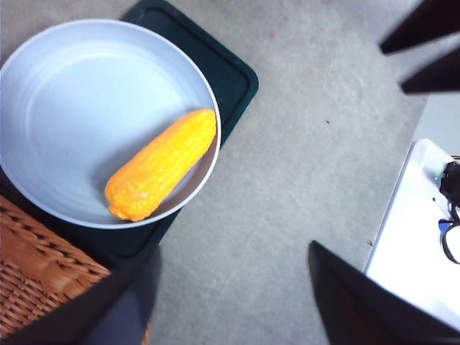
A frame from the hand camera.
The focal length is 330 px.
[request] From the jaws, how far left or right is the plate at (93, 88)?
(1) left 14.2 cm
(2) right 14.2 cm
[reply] 1
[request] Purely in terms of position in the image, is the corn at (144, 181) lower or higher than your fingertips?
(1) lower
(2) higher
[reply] 2
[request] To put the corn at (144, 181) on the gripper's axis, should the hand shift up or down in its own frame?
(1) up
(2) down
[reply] 2
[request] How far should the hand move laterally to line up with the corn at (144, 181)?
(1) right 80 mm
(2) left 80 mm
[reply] 2
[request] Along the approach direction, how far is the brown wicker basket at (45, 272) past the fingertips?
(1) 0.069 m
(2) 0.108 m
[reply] 2
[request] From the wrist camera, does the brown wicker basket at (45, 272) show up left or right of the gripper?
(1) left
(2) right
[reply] 1
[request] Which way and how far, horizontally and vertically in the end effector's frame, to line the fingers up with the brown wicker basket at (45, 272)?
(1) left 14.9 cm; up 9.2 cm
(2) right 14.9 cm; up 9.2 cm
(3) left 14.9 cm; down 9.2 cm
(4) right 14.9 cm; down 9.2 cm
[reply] 3
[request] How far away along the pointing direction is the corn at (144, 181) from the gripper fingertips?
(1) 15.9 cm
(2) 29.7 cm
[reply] 1
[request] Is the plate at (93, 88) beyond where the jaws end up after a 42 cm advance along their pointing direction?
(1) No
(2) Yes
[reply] 1
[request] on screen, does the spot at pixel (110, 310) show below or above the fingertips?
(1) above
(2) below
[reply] 2
